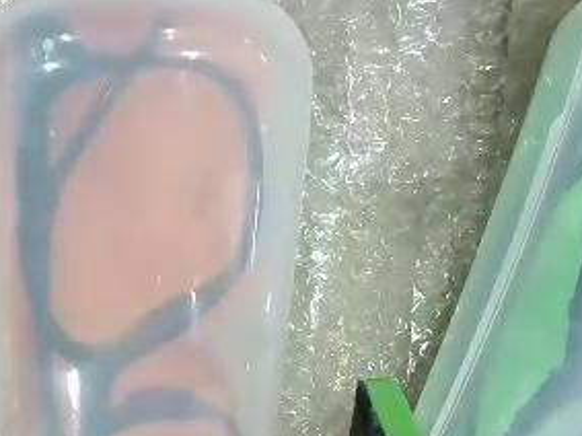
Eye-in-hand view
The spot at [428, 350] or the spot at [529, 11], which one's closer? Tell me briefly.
The spot at [529, 11] is nearer.

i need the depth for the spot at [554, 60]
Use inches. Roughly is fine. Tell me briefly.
I'd estimate 5 inches.

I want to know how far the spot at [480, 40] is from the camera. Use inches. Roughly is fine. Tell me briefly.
Roughly 6 inches from the viewpoint.

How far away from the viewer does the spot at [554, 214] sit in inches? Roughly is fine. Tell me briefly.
Its depth is about 6 inches.

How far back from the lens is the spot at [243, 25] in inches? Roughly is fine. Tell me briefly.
Maybe 5 inches.

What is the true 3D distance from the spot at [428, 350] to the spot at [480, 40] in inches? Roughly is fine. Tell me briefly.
Somewhere around 3 inches.

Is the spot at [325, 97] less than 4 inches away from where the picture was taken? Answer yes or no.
no

